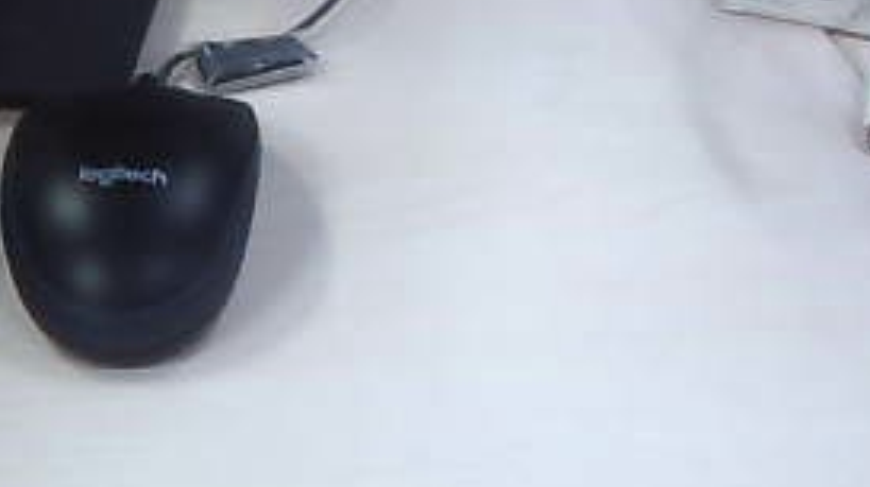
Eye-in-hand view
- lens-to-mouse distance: 13.0 inches
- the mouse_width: 2.2 inches
